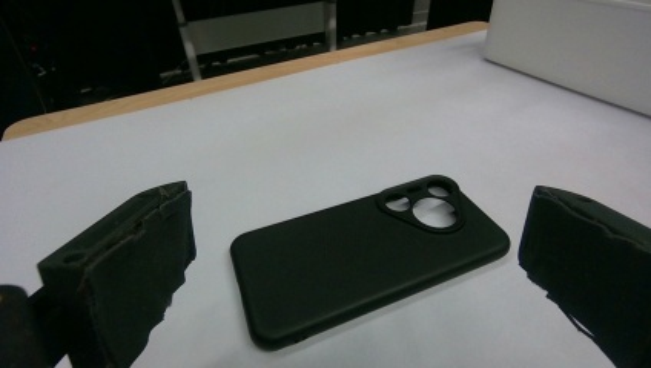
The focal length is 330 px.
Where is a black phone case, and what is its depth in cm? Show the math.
Pixel: (361, 261)
Edge pixels: (241, 297), (486, 216)
Span in the image = √((486 - 241)² + (297 - 216)²) = 258 px
Actual span ≈ 16.1 cm
Distance from the camera = focal length · actual span / span in the image = 330 · 16.1 / 258 = 20.6 cm
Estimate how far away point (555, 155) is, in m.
0.288
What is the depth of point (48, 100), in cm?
121.4
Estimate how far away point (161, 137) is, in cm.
32.3
